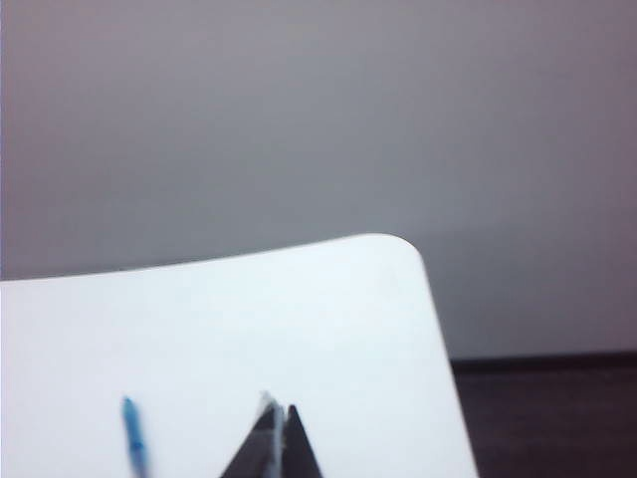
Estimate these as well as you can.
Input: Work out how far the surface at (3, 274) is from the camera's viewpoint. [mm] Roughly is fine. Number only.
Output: 951
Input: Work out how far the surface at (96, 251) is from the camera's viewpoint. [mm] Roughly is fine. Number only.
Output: 900
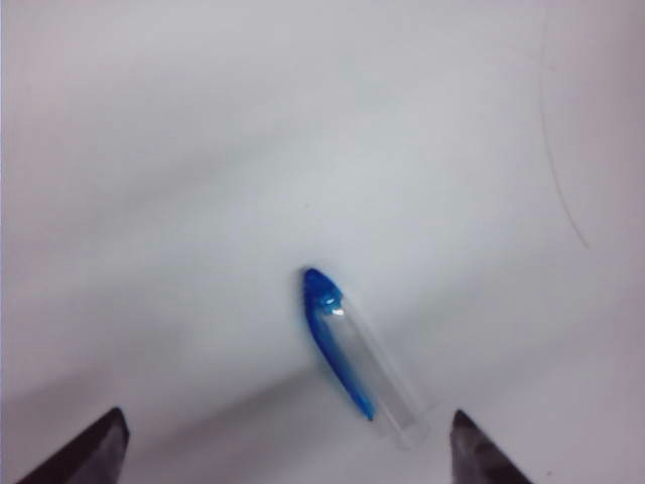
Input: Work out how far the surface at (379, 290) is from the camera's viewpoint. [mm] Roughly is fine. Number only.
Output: 145
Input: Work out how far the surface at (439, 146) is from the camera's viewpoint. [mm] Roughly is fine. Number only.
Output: 141
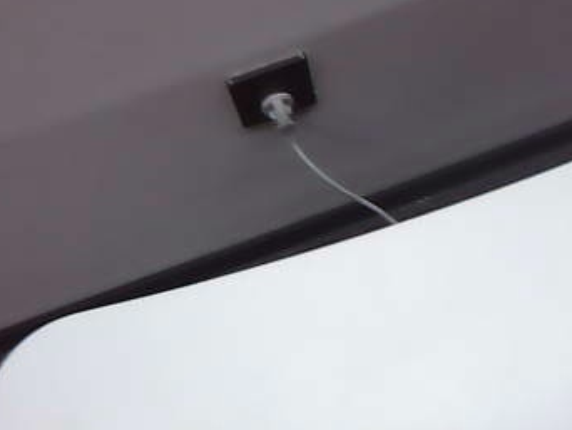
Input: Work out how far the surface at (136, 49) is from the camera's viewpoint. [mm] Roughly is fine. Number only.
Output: 705
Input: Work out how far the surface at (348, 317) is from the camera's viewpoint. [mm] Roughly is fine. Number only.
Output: 372
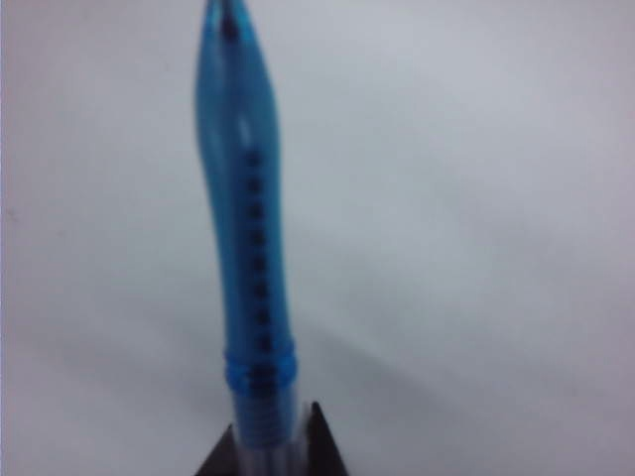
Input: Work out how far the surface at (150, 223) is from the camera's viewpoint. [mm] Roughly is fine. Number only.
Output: 165
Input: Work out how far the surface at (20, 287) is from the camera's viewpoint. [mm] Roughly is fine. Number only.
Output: 169
